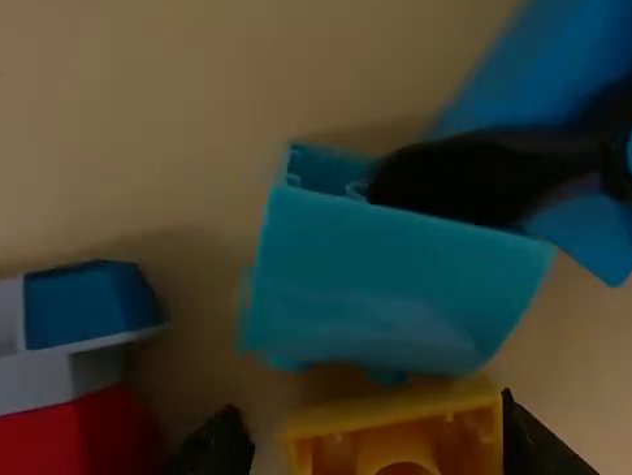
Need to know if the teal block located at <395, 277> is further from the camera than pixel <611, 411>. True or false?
false

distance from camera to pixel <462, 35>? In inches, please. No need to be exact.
It's roughly 3 in from the lens.

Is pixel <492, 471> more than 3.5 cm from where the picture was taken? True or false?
true

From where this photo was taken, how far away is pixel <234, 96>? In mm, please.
The depth is 80 mm.

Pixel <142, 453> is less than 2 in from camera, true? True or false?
false

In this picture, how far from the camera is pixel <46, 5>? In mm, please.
Around 77 mm.

